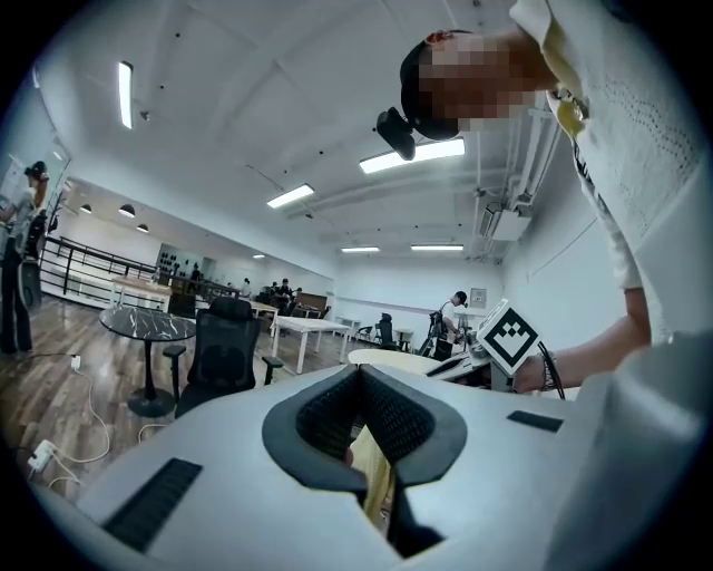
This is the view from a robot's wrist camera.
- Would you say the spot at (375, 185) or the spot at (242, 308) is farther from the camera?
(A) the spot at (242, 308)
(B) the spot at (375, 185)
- B
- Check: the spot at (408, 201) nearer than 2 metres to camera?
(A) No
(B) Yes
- A
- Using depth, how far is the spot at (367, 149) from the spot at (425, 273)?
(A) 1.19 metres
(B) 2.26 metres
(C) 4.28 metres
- C
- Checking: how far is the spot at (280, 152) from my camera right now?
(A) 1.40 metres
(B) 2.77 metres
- B
